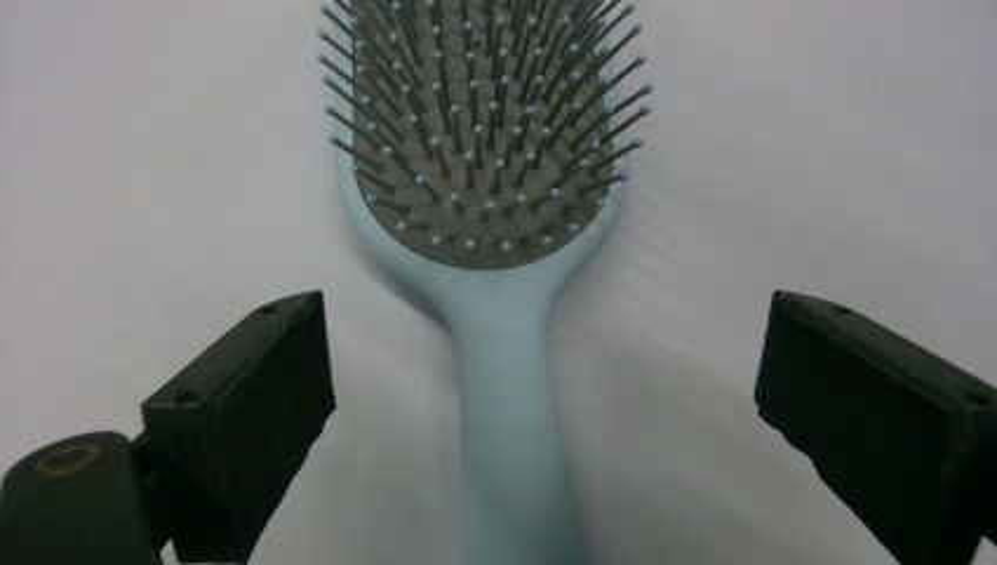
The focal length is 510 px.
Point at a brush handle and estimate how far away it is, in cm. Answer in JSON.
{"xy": [520, 514], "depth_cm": 10.8}
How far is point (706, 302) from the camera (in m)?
0.136
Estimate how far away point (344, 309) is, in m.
0.132
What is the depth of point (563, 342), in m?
0.132
